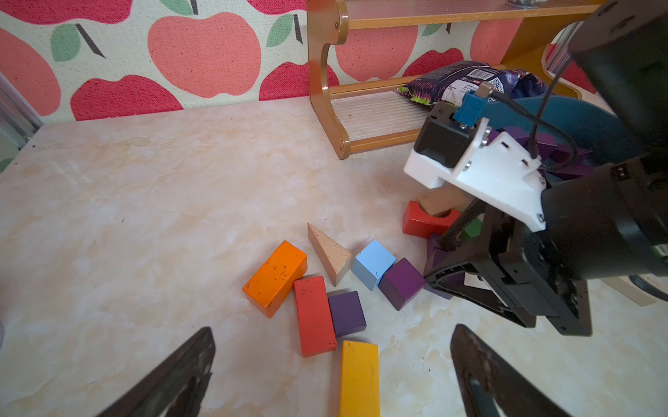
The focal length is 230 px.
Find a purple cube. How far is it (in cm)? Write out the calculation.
Pixel: (349, 322)
Endpoints: (332, 317), (362, 309)
Size in pixels = √((362 - 332)² + (317 - 309)²) = 31 px
Physical size ≈ 2.8 cm
Depth = focal length · physical size / size in pixels = 230 · 2.8 / 31 = 20.8 cm
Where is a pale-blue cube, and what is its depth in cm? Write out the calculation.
Pixel: (374, 259)
Endpoints: (359, 278), (387, 250)
Size in pixels = √((387 - 359)² + (278 - 250)²) = 40 px
Physical size ≈ 4.0 cm
Depth = focal length · physical size / size in pixels = 230 · 4.0 / 40 = 23.0 cm
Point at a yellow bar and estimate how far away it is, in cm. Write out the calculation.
Pixel: (360, 379)
Endpoints: (341, 378), (379, 378)
Size in pixels = 379 - 341 = 38 px
Physical size ≈ 2.9 cm
Depth = focal length · physical size / size in pixels = 230 · 2.9 / 38 = 17.6 cm
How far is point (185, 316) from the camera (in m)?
0.220
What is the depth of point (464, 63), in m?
0.439
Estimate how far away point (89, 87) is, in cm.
41.4
